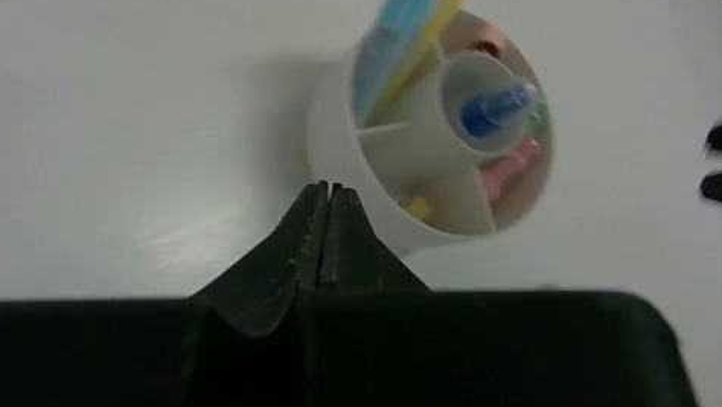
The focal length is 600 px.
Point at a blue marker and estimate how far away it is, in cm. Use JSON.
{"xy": [485, 113], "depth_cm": 32.1}
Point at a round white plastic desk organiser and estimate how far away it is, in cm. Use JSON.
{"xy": [465, 215], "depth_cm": 35.0}
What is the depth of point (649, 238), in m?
0.530
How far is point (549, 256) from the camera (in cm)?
47.6
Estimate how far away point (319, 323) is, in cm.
3.8
